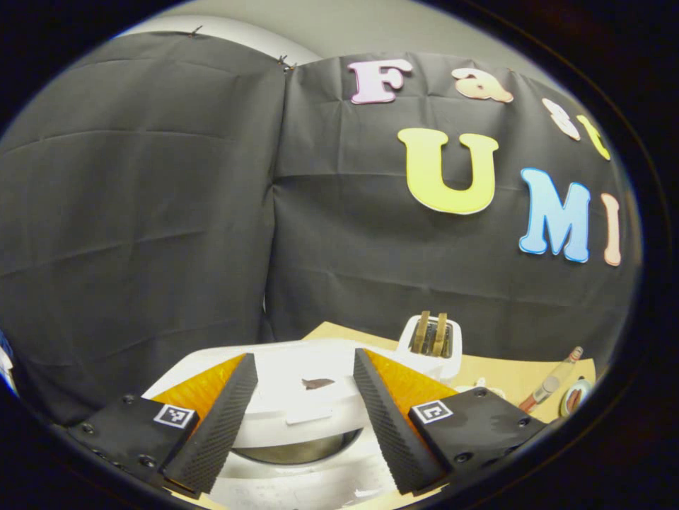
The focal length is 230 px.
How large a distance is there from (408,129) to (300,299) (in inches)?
34.46

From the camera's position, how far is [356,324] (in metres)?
0.845

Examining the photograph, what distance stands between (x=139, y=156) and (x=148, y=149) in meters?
0.040

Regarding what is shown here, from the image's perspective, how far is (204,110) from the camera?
1.838 feet

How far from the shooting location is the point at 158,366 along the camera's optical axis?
55.4 cm

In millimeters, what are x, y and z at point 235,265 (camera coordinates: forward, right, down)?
(800, -396, 48)

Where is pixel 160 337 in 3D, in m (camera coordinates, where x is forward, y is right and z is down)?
(0.569, -0.630, 0.343)

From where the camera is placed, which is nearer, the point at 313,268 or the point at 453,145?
the point at 453,145

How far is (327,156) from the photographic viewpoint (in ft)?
2.623

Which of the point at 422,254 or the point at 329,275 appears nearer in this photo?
the point at 422,254

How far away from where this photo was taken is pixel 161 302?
0.576 metres

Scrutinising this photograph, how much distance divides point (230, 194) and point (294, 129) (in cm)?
43.7

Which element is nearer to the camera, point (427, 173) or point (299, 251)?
point (427, 173)

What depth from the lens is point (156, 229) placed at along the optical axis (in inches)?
21.31

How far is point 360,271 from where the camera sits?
0.813 m

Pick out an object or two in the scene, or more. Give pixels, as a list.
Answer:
- rice cooker (298, 453)

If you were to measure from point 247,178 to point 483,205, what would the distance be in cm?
85.8

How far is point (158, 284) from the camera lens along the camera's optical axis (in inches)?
22.20
